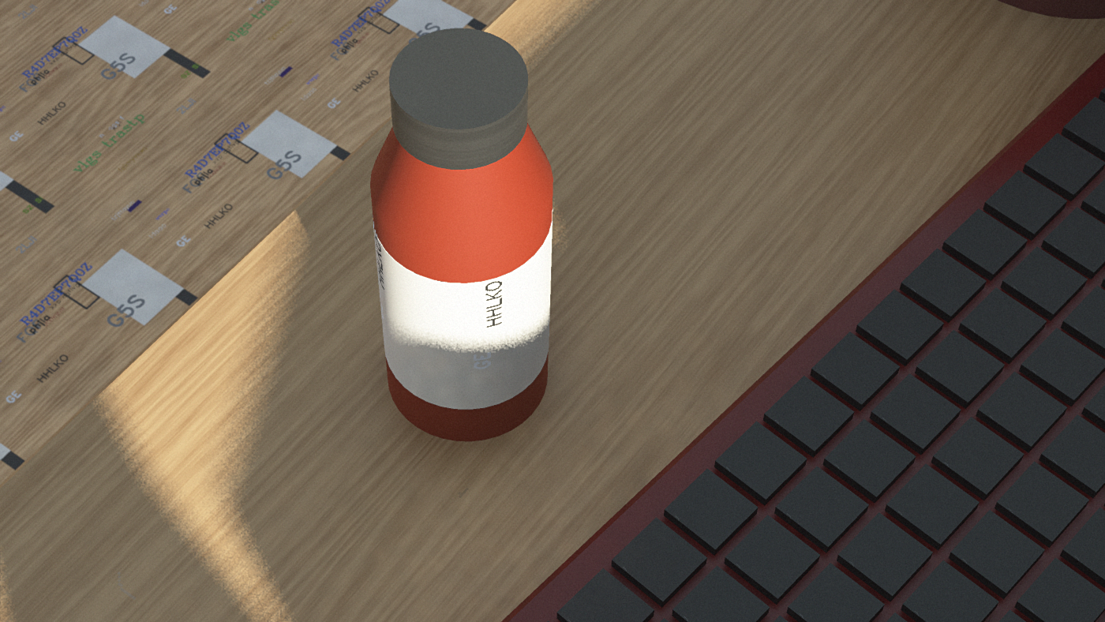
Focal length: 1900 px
Question: How far away does the bottle at pixel (463,237) sit from the point where this was shot in centimeters?
Answer: 42.3

Question: please estimate depth for point (661,581)
(Unit: centimeters)
Answer: 44.5

Question: Depth estimate for point (672,608), please. (Unit: centimeters)
Answer: 44.4

Question: Give an estimate of the distance between the bottle at pixel (463,237) and point (466,567). (Unit: centimeters)
Answer: 9.0

Question: How far from the camera would you say point (659,433) is in centimeters?
Answer: 49.0

Question: What distance is there between point (659,433) and point (1042,261) in centimeters?
Answer: 11.3

Question: Report the depth value at point (1042,261). (Unit: centimeters)
Answer: 50.4

